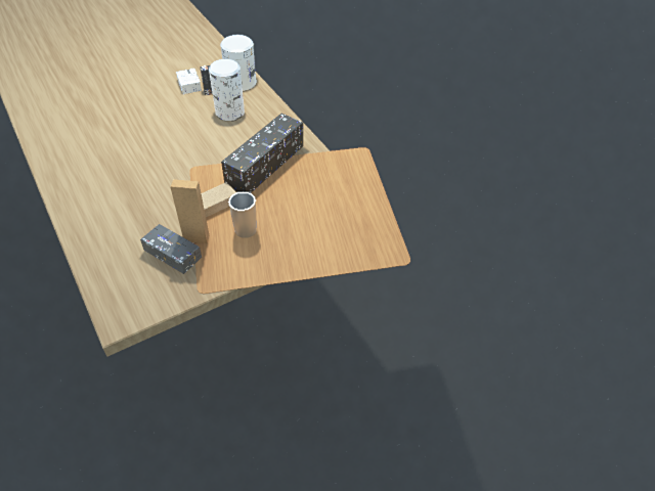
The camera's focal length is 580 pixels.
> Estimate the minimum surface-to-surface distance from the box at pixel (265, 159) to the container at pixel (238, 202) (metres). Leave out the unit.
0.066
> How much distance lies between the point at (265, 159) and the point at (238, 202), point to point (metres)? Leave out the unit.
0.131
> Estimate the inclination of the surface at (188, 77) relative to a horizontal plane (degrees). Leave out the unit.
0
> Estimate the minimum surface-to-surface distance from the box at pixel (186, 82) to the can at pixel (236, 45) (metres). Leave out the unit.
0.060
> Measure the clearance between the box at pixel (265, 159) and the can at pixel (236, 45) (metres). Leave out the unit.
0.197
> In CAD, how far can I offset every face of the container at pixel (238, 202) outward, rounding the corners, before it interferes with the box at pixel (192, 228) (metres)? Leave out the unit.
0.045
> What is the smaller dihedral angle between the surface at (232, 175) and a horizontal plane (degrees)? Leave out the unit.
90
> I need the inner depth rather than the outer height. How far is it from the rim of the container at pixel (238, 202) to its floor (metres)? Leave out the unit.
0.072
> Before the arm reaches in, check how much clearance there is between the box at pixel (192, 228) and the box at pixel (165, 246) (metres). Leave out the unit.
0.010
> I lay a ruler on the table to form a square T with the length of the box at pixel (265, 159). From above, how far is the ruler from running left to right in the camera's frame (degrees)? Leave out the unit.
33
